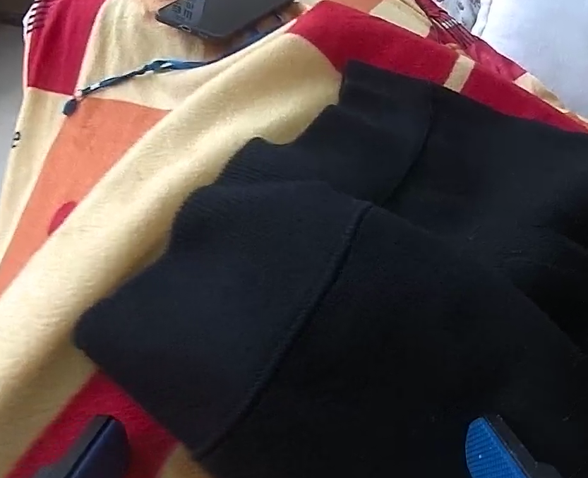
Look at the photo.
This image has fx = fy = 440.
Depth of pixel (247,159) from the viewer in cm? Leave out the unit.
14.8
What's the camera's distance to the blue lanyard @ (145,69) in cm? Leave out the unit.
35.7
Need depth of the black phone @ (231,4) from the camera. (Unit: cm) Leave out the unit.
36.5
Quick check: how far is the blue lanyard @ (145,69) from pixel (422,66) in cm? Leave out the unit.
24.2
please estimate depth for the white pillow @ (573,18)
(Unit: cm) Leave out the unit.
56.9
Distance of pixel (422,66) from the lens in cm? Leave out the unit.
24.7
